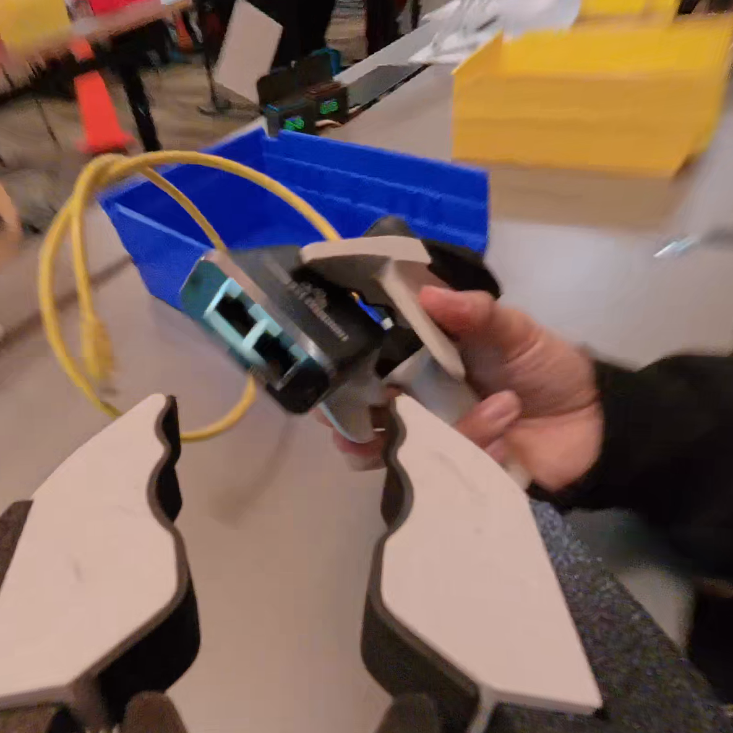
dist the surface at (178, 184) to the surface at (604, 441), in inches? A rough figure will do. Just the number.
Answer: 18
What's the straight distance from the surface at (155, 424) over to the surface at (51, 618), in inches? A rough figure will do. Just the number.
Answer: 2
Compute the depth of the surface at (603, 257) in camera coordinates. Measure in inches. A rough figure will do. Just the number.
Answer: 22
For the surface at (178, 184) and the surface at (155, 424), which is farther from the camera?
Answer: surface at (178, 184)
